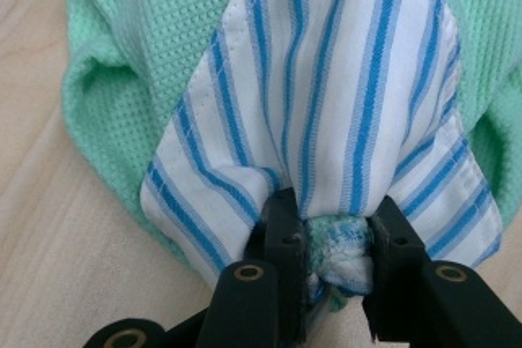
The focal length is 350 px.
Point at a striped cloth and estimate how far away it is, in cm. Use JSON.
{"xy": [317, 109], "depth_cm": 7.8}
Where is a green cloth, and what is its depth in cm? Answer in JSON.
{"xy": [114, 100], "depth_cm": 9.7}
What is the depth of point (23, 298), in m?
0.10
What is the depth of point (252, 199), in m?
0.09
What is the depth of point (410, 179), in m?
0.10
